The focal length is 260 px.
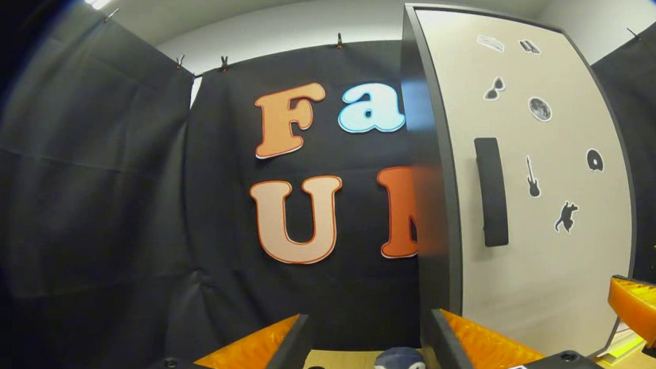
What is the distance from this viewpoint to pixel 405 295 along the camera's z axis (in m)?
0.69

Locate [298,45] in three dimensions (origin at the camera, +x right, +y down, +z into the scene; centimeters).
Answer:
(-15.8, -72.0, 100.3)

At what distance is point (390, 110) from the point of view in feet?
2.75

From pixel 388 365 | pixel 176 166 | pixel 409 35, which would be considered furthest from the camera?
pixel 176 166

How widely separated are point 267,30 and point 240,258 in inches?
48.02

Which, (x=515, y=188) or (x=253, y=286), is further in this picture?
(x=253, y=286)

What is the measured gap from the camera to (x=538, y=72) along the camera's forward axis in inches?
10.94

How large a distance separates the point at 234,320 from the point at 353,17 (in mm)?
1563

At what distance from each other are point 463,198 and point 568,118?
253 millimetres

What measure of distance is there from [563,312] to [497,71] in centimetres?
46.0

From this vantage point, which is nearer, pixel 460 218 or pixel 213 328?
pixel 460 218

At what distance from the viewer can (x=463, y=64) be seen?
316 millimetres

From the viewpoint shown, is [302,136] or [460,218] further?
[302,136]

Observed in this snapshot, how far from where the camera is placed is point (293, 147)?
88.1cm

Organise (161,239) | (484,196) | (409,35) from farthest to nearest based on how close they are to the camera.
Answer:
(161,239) > (409,35) > (484,196)

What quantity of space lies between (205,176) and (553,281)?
1.05 meters

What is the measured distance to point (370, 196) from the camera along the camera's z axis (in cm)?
77.9

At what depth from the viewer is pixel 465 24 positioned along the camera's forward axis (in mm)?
326

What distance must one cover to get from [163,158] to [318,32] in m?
0.90

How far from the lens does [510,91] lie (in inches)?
11.35

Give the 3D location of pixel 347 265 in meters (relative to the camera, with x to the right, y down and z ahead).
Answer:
(0.055, 0.285, 0.754)

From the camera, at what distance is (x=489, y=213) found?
0.823 ft

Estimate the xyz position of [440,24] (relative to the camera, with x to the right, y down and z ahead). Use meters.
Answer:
(0.186, -0.337, 0.340)
